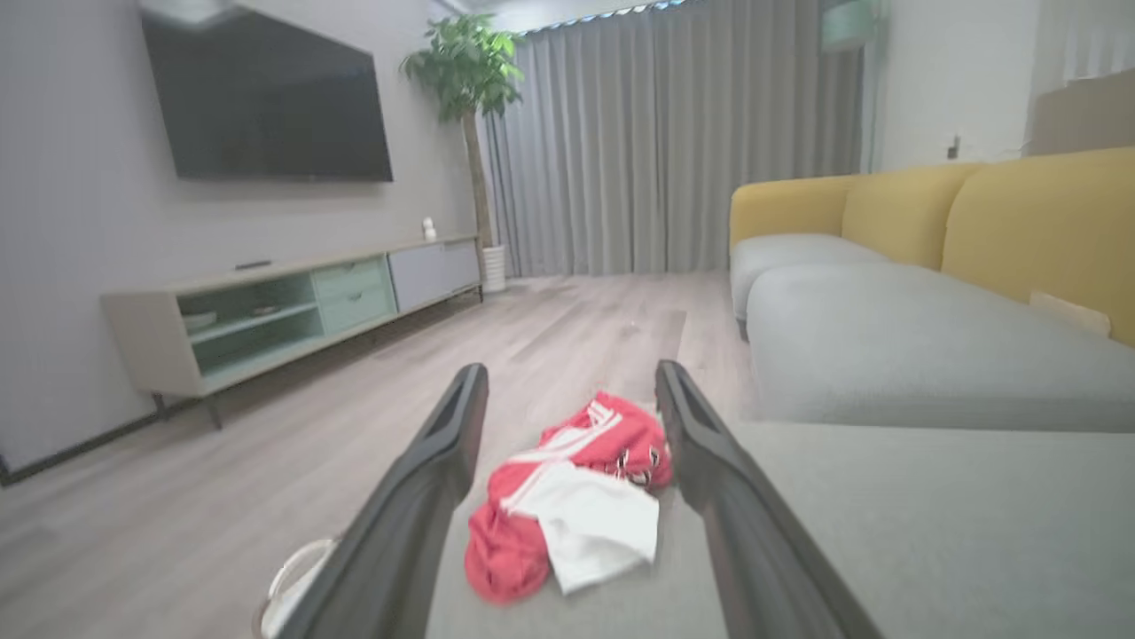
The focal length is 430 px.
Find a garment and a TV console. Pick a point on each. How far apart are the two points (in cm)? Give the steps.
Garment: pixel (572, 500), depth ≈ 34.7 cm
TV console: pixel (292, 306), depth ≈ 182.9 cm
Gap across the image ≈ 121.4 cm
Depth gap = 182.9 - 34.7 = 148.2 cm
Distance = √(gap across the image² + depth gap²) = √(121.4² + 148.2²) = 191.6 cm
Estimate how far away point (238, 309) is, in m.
1.733
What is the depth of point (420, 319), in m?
2.908
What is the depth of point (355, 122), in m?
2.431
